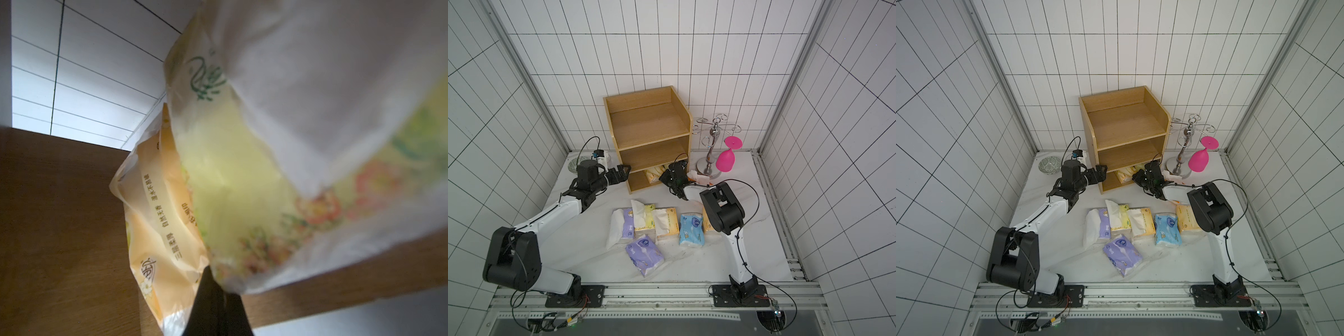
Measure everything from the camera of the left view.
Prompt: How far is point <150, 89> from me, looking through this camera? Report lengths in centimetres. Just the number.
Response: 37.9

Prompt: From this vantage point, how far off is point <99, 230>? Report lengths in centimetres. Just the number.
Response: 23.4

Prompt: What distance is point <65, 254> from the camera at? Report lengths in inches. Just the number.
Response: 7.9

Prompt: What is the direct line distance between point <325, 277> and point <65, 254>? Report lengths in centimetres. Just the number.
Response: 25.1

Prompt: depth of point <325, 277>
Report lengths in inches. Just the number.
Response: 3.2

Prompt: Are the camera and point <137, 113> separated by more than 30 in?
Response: No

